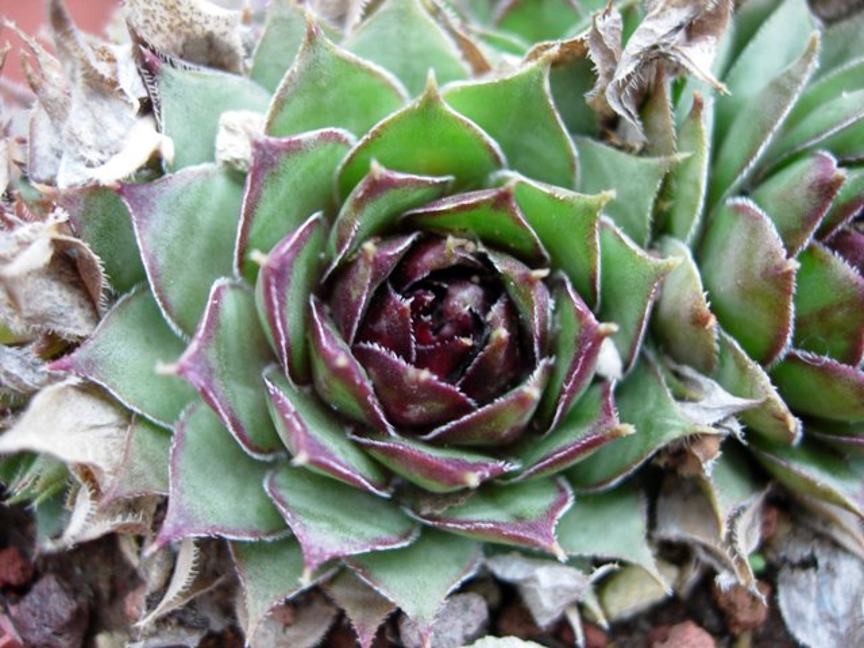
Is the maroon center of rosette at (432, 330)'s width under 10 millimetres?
Nope

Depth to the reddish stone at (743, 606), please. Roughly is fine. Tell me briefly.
I'd estimate 170 millimetres.

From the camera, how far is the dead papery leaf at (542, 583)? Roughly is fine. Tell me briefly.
159 millimetres.

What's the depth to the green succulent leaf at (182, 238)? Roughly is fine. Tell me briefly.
Approximately 152 millimetres.

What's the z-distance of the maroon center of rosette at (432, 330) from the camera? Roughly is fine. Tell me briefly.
152 millimetres or so.

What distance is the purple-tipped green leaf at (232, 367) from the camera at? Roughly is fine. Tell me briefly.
Depth: 149 millimetres.

